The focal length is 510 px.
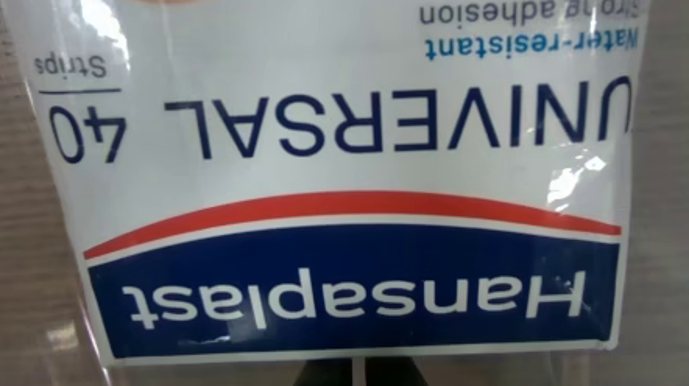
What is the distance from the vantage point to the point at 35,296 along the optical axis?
12.9 cm

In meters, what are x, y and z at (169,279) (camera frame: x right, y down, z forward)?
(-0.026, 0.013, 0.076)

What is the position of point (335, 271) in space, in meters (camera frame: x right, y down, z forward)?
(-0.001, 0.011, 0.073)

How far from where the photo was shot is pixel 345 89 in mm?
65

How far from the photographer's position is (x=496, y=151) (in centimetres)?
6.6

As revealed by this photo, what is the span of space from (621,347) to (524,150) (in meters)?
0.080

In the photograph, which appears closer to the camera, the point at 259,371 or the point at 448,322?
the point at 448,322

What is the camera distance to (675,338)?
117 mm

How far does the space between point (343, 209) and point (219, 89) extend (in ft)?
0.076

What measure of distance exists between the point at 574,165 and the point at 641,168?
1.95 inches

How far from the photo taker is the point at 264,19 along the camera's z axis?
63mm

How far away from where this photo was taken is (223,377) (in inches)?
5.19

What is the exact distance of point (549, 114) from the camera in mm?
64

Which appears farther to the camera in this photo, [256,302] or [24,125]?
[24,125]

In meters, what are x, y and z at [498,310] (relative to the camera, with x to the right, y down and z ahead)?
(0.022, 0.017, 0.074)

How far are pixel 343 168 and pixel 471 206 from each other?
0.018 m

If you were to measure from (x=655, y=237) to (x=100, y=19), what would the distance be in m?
0.115

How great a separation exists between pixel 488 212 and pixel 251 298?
0.119 feet

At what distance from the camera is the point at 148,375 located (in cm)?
13.4

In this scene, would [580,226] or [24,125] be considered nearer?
[580,226]

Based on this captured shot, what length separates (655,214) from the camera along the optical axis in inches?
4.24
